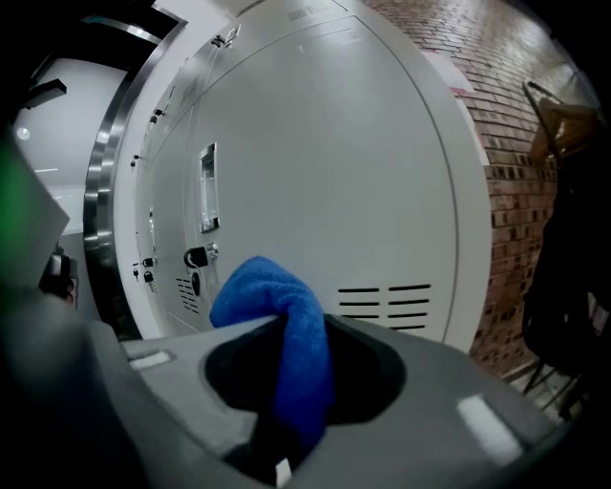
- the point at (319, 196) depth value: 11cm
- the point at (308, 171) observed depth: 11cm
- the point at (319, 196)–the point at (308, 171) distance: 2cm
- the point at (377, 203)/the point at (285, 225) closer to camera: the point at (377, 203)
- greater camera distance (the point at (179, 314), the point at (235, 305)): the point at (179, 314)
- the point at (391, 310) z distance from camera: 9cm
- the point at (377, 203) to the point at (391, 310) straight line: 8cm
